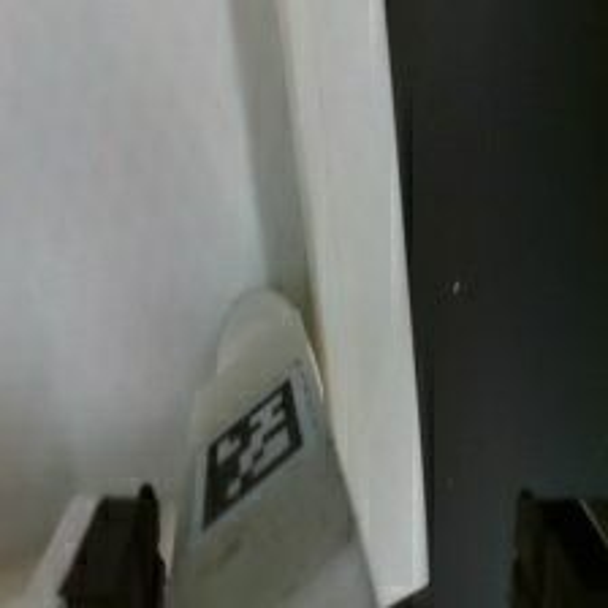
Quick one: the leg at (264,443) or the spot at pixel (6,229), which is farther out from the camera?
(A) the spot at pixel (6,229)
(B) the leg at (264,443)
A

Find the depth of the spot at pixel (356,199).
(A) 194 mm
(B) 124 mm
B

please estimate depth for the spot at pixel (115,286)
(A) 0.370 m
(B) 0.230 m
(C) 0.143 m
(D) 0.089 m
C

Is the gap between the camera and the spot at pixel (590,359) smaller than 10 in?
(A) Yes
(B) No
A

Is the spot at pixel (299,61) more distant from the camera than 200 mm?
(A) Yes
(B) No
B

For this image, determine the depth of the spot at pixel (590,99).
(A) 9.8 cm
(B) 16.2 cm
B

